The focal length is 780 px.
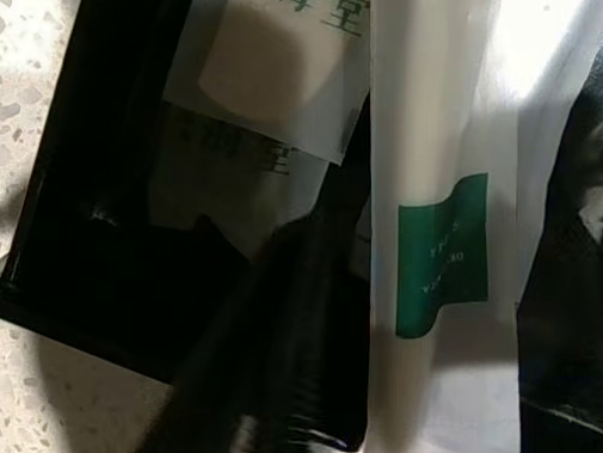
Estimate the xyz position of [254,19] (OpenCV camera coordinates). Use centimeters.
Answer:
(-0.8, -4.0, 15.5)

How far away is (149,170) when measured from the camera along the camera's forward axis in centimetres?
18.3

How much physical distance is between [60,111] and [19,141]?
0.06 metres

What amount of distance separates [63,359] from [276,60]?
0.11 metres

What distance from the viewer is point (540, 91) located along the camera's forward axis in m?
0.15

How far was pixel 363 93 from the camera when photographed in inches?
6.30

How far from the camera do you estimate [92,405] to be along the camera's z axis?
0.728 ft

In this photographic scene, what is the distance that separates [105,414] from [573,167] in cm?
14.3

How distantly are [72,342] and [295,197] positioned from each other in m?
0.05

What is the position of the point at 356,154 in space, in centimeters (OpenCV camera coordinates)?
(1.3, -1.5, 16.6)

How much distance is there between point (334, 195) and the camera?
0.553ft

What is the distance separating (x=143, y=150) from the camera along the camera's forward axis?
183mm

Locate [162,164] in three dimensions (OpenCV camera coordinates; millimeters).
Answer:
(-30, -14, 180)

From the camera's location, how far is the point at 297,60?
0.16 metres

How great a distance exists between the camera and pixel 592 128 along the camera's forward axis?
179 millimetres

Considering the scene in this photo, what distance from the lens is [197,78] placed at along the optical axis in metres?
0.16
